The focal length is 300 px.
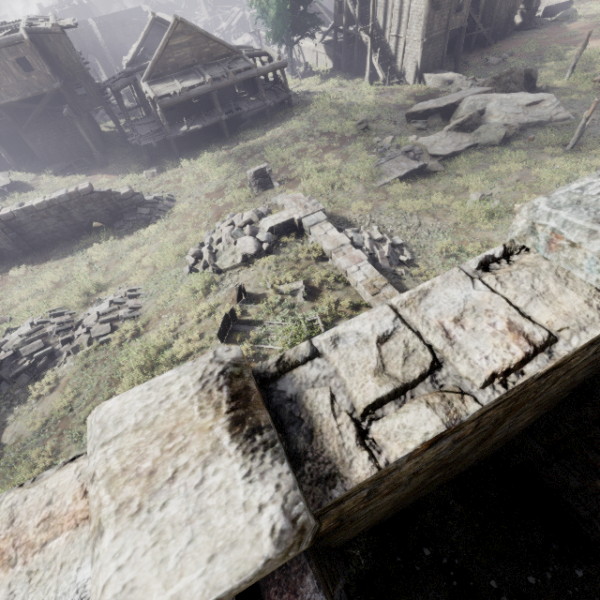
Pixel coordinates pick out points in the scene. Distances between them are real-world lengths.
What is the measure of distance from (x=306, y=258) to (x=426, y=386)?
33.7ft

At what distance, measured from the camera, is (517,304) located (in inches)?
57.1

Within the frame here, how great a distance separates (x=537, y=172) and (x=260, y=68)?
22.5m

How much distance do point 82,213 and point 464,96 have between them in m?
26.2

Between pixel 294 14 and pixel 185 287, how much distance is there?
37.7 m

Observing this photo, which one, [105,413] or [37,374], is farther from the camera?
[37,374]

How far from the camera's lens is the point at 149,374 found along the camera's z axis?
9383 millimetres

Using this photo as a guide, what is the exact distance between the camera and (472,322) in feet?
4.66

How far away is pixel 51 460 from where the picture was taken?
8.32 m

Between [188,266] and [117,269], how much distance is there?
204 inches

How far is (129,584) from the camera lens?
0.83 m

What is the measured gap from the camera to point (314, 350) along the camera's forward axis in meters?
1.44

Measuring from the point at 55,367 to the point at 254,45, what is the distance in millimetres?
60151

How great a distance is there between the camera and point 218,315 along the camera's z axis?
10.3 metres

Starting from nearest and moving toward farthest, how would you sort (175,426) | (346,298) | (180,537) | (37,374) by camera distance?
(180,537)
(175,426)
(346,298)
(37,374)

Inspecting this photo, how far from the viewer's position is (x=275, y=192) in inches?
645

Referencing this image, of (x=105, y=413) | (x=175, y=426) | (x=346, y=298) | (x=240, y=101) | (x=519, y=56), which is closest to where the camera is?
(x=175, y=426)

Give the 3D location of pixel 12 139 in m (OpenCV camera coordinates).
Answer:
(-29.66, -16.60, 30.97)

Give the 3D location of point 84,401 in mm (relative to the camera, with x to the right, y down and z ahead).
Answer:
(-6847, 3237, 9547)

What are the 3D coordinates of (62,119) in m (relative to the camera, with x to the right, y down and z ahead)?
(-20.91, -15.88, 26.39)

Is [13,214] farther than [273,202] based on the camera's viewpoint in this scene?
Yes

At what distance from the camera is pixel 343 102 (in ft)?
85.0
